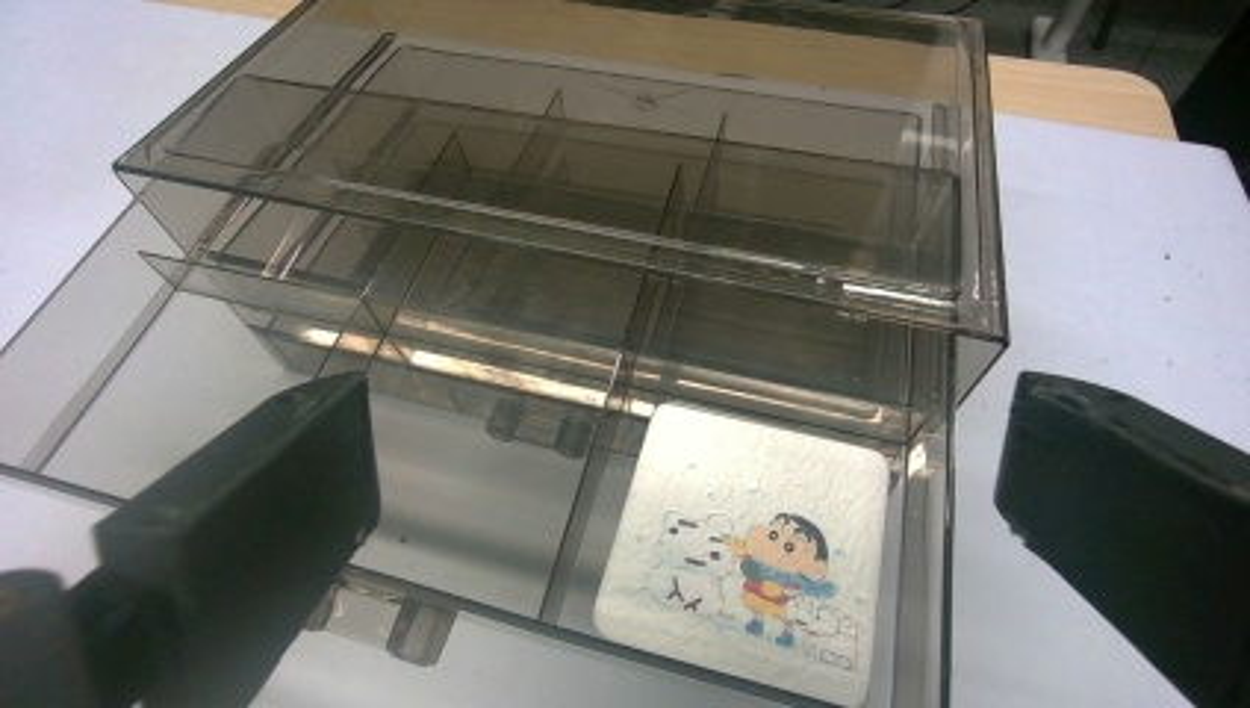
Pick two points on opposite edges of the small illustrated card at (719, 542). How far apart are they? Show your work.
Physical size: about 5.6 cm
Edges: (622, 518), (877, 582)
Apparent size = sqrt((877 - 622)^2 + (582 - 518)^2) = 263 px
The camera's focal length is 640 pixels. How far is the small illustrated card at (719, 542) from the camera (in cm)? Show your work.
Depth = focal length * physical size / apparent size = 640 * 5.6 / 263 = 13.6 cm
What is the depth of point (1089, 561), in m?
0.07
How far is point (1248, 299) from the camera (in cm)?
26.5
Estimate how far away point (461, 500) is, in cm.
22.8
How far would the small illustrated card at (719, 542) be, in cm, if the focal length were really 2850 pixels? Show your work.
Depth = focal length * physical size / apparent size = 2850 * 5.6 / 263 = 60.7 cm
